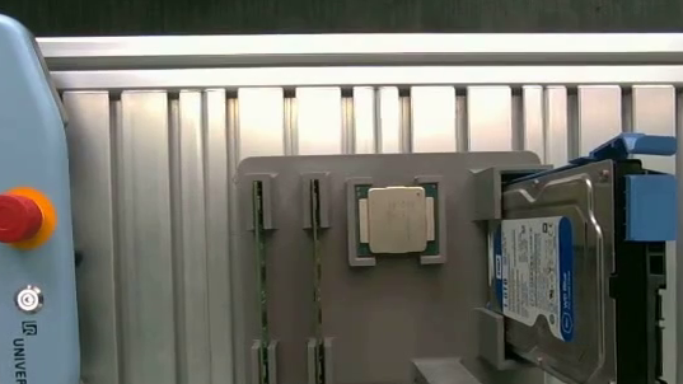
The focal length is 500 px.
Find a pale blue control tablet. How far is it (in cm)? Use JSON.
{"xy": [6, 338], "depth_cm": 30.6}
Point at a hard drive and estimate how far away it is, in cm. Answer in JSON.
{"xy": [578, 239], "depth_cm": 22.1}
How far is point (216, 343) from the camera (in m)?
0.347
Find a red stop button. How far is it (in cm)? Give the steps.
Pixel: (9, 215)
Endpoints: (12, 195), (12, 242)
Apparent size = 242 − 195 = 47 px
Actual size ≈ 2.7 cm
Distance from the camera = focal length × actual size ÷ apparent size = 500 × 2.7 ÷ 47 = 28.7 cm
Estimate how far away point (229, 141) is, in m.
0.347
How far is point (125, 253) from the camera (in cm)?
34.3
